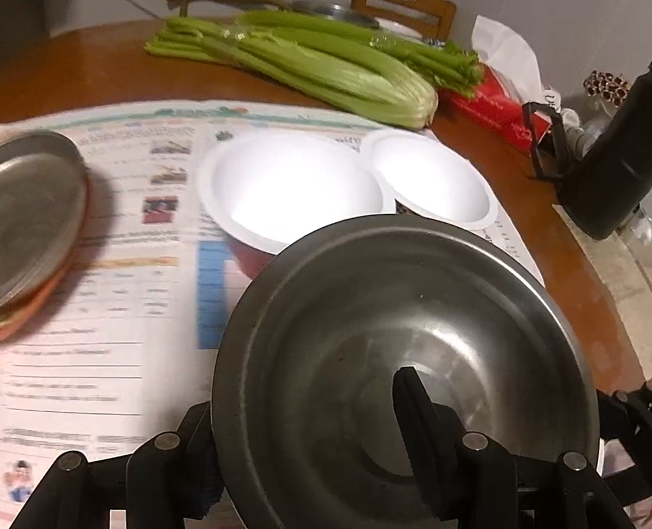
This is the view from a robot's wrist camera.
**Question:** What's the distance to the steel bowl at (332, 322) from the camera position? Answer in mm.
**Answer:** around 134 mm

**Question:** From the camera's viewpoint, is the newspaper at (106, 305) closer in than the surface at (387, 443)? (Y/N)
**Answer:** N

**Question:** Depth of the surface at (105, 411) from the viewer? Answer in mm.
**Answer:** around 133 mm

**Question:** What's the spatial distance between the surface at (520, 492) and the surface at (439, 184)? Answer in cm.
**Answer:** around 24.4 cm

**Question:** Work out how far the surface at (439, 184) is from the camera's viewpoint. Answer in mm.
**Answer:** around 268 mm

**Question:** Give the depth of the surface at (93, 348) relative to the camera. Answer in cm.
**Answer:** around 14.9 cm

